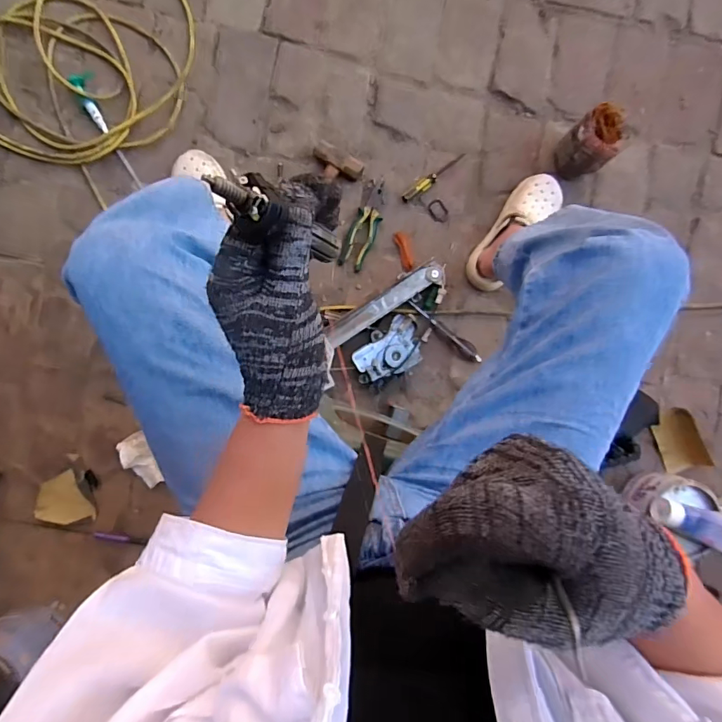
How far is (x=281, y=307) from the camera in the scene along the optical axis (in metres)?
0.274

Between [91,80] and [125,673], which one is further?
[91,80]

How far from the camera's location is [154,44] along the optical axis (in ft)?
2.956

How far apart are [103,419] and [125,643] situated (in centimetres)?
72.1

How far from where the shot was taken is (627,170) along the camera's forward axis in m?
0.961

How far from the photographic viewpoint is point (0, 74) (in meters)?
0.876

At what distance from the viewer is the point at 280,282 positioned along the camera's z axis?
27.4 centimetres

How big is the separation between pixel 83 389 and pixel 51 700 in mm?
764

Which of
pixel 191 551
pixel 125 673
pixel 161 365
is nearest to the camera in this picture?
pixel 125 673

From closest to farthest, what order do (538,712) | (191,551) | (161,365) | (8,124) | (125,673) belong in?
(538,712) < (125,673) < (191,551) < (161,365) < (8,124)

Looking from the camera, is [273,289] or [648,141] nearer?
[273,289]

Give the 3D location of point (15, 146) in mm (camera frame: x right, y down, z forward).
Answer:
(-658, -408, 877)

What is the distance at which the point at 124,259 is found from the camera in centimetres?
43.8

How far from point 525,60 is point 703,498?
92.8cm

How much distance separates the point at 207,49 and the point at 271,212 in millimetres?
881

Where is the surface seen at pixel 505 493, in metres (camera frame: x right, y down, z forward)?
(0.054, 0.049, 0.170)

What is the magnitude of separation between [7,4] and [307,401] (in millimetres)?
1112

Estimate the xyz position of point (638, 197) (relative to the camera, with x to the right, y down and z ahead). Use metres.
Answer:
(0.568, -0.334, 0.942)

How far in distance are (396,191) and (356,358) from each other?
0.352 meters

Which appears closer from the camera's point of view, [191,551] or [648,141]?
[191,551]

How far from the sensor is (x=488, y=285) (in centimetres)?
89.9

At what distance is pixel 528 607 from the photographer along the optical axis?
17.3cm

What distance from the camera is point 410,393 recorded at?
36.56 inches
